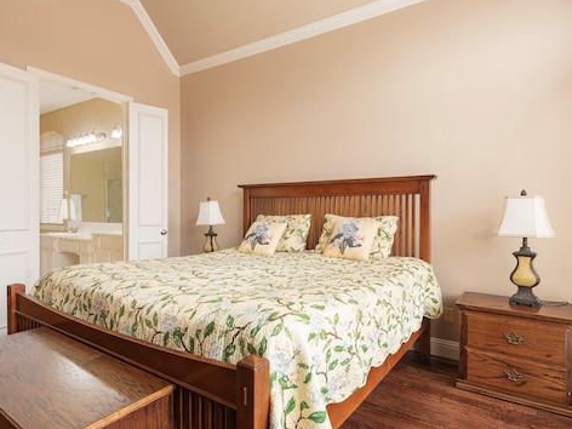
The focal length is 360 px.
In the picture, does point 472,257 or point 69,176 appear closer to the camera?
point 472,257

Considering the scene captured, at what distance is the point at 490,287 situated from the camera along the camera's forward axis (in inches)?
103

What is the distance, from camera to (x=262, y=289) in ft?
5.39

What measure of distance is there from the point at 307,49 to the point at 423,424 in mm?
3252

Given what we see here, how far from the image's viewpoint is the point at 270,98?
12.4 feet

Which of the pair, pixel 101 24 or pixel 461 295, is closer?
pixel 461 295

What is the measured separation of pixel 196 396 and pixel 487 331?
183cm

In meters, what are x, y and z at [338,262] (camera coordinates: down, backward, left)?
(0.34, -2.56, -0.38)

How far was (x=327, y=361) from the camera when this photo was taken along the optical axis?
50.3 inches

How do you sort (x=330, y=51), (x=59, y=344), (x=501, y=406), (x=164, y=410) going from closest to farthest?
1. (x=164, y=410)
2. (x=59, y=344)
3. (x=501, y=406)
4. (x=330, y=51)

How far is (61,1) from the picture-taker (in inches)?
133

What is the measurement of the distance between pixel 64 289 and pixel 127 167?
2338 millimetres

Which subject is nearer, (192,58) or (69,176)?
(192,58)

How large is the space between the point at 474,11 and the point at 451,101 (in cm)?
67

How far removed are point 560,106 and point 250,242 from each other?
8.11ft

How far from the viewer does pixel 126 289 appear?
161 centimetres

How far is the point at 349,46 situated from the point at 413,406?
9.59 feet

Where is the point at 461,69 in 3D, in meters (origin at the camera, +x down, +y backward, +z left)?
(-1.11, -2.75, -1.34)

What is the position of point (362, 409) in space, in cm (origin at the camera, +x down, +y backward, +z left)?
(110, -203, -44)

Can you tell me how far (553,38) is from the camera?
2.43 m

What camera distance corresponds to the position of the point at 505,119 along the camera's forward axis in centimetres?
258

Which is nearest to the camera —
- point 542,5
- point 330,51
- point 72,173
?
point 542,5

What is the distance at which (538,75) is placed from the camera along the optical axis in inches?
97.3
